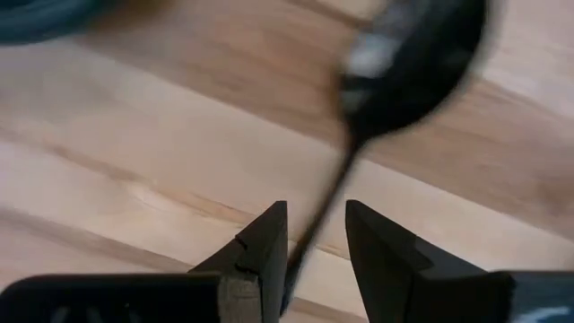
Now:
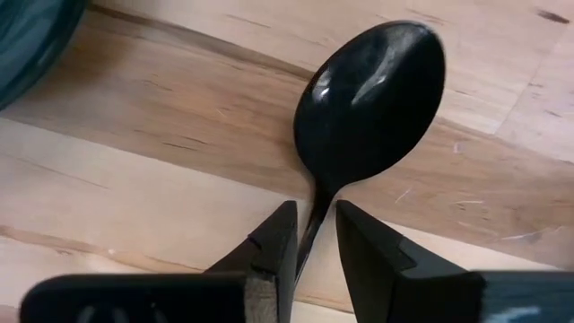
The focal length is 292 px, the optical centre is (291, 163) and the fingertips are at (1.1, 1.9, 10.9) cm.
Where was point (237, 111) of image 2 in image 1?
[283, 53]
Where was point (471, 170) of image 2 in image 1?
[500, 131]
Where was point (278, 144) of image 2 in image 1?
[318, 89]
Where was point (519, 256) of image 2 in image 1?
[540, 227]
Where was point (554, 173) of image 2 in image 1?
out of view
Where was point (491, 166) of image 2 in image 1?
[520, 129]
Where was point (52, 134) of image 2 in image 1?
[112, 62]
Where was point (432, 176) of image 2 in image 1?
[461, 134]
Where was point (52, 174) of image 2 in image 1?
[110, 102]
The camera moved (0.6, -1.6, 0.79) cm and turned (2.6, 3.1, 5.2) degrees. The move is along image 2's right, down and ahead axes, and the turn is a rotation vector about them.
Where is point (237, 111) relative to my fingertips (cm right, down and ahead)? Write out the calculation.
Match in image 1: (283, 53)
Lens distortion: small
Without the rotation = (283, 53) rotated by (-2.6, -3.1, -5.2) degrees = (258, 69)
Shift in y = 69 - 111 = -42 px
Pixels from centre = 69 - 163 = -94 px
Depth = (focal length * move down - pixels from centre * move ahead) / shift = (292 * (-1.6) - (-94) * 0.79) / (-42) = (-467.2 - (-74.26)) / (-42) = -392.94 / (-42) = 9.4 cm
Right of the camera = (x - centre x) * depth / focal length = (237 - 291) * 9.4 / 292 = -1.7 cm
Down from the camera = (y - centre y) * depth / focal length = (111 - 163) * 9.4 / 292 = -1.7 cm
Offset = (right, down, depth) - fingertips = (-1.7, -1.7, 9.4) - (1.1, 1.9, 10.9) = (-2.8, -3.6, -1.5) cm
Between the fingers? no
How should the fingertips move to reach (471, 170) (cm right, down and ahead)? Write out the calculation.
Match in image 1: (500, 131)
Lens distortion: small
Without the rotation = (500, 131) rotated by (-2.6, -3.1, -5.2) degrees = (473, 128)
Shift in y = 128 - 170 = -42 px
Pixels from centre = 128 - 163 = -35 px
Depth = (focal length * move down - pixels from centre * move ahead) / shift = (292 * (-1.6) - (-35) * 0.79) / (-42) = (-467.2 - (-27.65)) / (-42) = -439.55 / (-42) = 10.5 cm
Right of the camera = (x - centre x) * depth / focal length = (471 - 291) * 10.5 / 292 = 6.5 cm
Down from the camera = (y - centre y) * depth / focal length = (170 - 163) * 10.5 / 292 = 0.3 cm
Offset = (right, down, depth) - fingertips = (6.5, 0.3, 10.5) - (1.1, 1.9, 10.9) = (5.4, -1.6, -0.4) cm
Between the fingers? no
